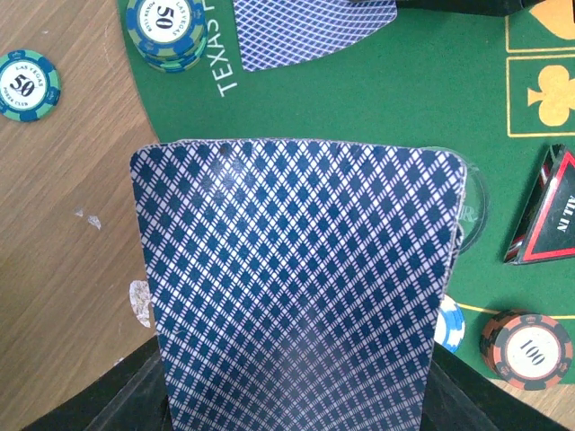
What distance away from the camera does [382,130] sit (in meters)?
0.191

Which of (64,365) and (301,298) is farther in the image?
(64,365)

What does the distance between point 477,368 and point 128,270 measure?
20.2 centimetres

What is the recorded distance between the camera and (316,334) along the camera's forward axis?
0.067 m

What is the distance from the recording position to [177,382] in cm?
6.9

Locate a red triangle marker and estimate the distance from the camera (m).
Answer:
(549, 211), 0.179 m

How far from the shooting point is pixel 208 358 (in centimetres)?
6.8

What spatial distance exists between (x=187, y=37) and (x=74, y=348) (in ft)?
0.601

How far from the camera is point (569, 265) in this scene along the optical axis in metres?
0.190

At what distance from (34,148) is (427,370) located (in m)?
0.227

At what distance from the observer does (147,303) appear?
19.9 cm

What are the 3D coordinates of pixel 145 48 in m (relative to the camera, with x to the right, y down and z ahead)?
(-0.071, -0.086, 0.177)

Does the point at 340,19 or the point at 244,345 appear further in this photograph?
the point at 340,19

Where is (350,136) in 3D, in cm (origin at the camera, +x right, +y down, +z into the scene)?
(3.5, -4.5, 19.2)

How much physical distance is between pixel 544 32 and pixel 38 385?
1.129ft

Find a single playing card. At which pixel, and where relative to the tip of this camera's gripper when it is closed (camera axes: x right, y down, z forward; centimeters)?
(296, 269), offset (0.1, -2.5, -3.2)

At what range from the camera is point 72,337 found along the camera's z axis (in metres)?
0.201

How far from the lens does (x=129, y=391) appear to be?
58mm
